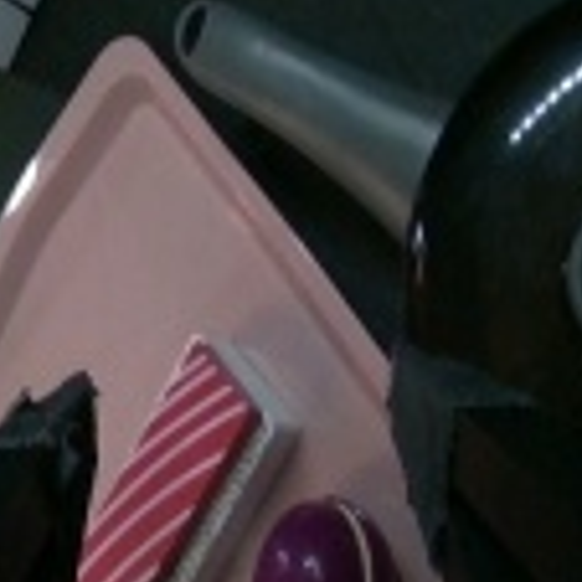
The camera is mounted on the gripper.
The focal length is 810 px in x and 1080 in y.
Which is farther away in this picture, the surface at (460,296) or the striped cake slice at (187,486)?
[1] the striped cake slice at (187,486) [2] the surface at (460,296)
[1]
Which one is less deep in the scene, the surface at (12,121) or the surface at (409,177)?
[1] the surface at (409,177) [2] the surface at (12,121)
[1]
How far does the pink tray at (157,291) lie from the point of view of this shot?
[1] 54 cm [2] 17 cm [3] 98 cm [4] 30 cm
[4]
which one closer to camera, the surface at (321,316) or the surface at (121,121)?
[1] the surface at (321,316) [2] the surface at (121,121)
[1]
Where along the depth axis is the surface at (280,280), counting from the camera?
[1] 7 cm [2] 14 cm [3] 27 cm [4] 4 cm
[3]
